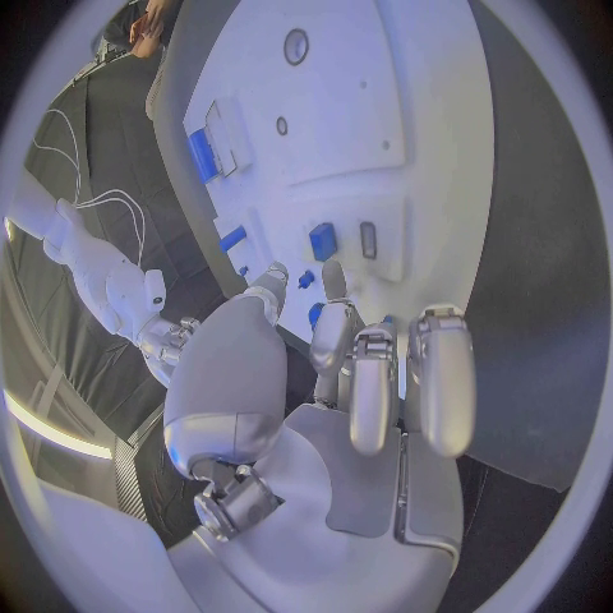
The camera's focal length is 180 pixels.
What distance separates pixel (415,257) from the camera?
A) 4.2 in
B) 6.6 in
A) 4.2 in
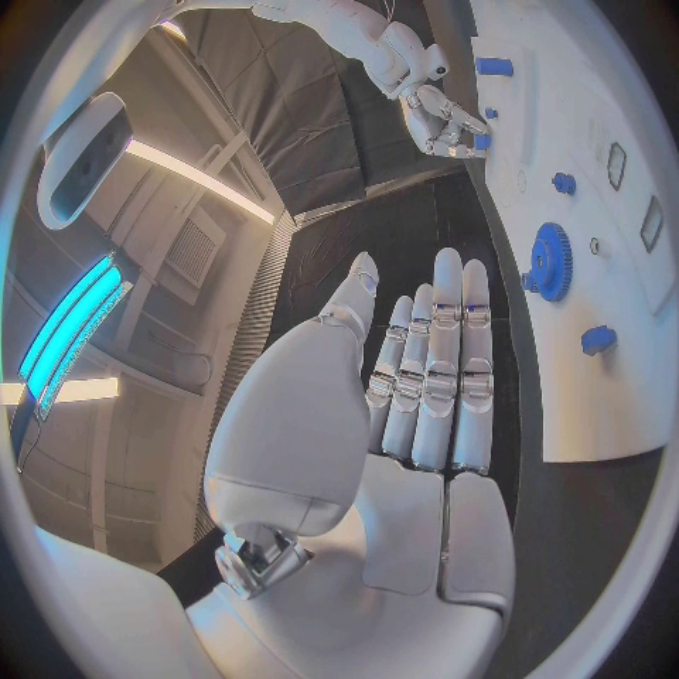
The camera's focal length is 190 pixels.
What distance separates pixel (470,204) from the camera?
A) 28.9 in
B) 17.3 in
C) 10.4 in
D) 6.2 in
A) 28.9 in
